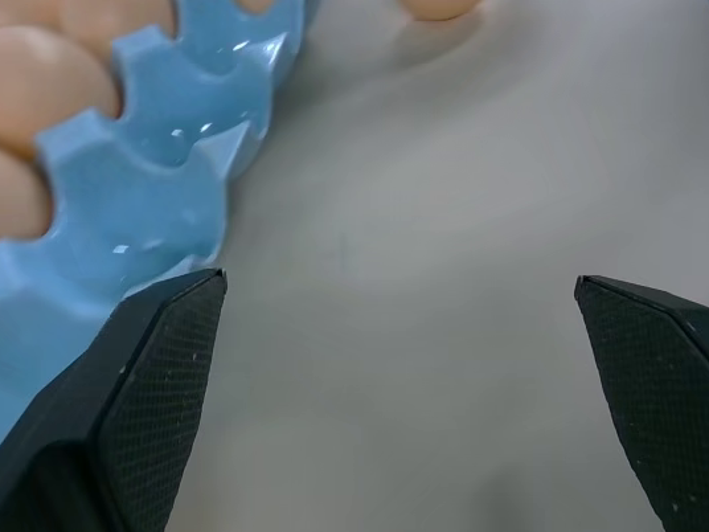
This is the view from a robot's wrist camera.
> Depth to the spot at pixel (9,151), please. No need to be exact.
156 millimeters.
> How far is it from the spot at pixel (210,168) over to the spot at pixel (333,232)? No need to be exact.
47 millimeters.
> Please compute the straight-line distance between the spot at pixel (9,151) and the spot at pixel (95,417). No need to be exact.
134 millimeters.
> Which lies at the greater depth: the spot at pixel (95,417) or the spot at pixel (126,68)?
The spot at pixel (126,68).
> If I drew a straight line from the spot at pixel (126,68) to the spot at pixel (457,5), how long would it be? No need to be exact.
154 millimeters.
